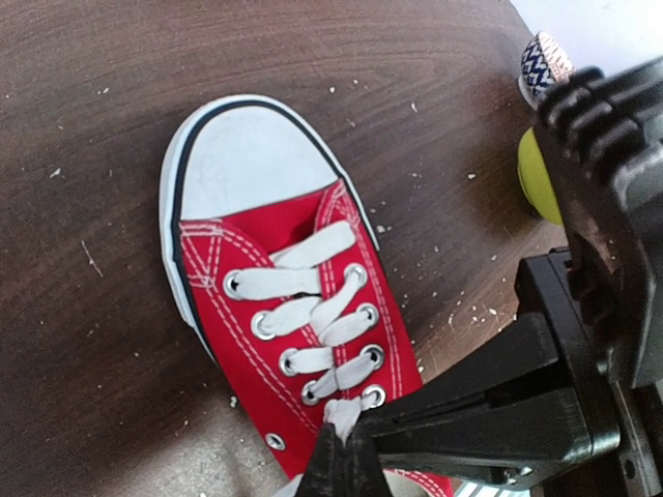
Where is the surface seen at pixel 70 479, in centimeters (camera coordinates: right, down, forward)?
(-11.8, 9.6, 10.0)

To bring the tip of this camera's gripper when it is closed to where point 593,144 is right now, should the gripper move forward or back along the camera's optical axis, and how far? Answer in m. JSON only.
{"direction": "back", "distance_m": 0.062}

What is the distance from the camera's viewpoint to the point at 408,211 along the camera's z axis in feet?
0.69

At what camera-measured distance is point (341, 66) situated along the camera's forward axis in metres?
0.20

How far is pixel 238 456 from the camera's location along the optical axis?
140 millimetres

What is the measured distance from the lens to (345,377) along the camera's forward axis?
0.13 meters

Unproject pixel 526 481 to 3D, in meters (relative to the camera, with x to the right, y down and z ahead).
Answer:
(0.064, 0.076, 0.092)

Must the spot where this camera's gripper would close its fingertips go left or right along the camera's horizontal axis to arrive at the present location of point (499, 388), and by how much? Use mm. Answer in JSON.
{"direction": "right", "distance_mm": 45}

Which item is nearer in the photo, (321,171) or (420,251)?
(321,171)

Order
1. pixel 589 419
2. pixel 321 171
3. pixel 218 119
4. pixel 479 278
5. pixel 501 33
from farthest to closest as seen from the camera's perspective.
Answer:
pixel 501 33 → pixel 479 278 → pixel 321 171 → pixel 218 119 → pixel 589 419

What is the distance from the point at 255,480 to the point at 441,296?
15.2 cm

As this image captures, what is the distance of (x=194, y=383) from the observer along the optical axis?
0.14 meters

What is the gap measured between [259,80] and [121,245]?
11.5 centimetres

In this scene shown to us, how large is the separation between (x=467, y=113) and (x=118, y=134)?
10.05 inches

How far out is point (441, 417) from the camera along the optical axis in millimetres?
93

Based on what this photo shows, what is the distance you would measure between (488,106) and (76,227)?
325mm

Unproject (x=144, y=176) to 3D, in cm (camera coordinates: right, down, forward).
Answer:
(-8.9, -3.8, 13.9)

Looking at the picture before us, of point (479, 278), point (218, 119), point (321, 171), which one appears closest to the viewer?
point (218, 119)

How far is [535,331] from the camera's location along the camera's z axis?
0.302 feet

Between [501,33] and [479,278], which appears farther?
[501,33]

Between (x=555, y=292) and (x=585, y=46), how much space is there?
1.851 feet

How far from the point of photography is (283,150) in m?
0.13

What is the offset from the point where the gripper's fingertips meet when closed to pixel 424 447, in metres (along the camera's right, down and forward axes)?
(0.023, 0.001, -0.004)

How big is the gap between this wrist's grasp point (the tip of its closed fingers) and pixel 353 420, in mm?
12

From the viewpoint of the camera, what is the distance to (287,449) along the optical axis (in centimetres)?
11.3

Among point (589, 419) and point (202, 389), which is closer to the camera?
point (589, 419)
